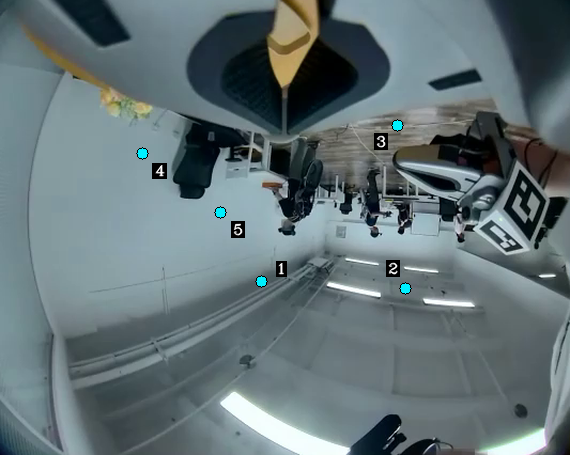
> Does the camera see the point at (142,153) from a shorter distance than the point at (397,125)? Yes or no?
Yes.
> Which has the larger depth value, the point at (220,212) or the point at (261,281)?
Given the point at (220,212) and the point at (261,281), the farther one from the lens is the point at (261,281).
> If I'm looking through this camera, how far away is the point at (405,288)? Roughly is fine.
Looking through the camera, the point at (405,288) is about 15 ft away.
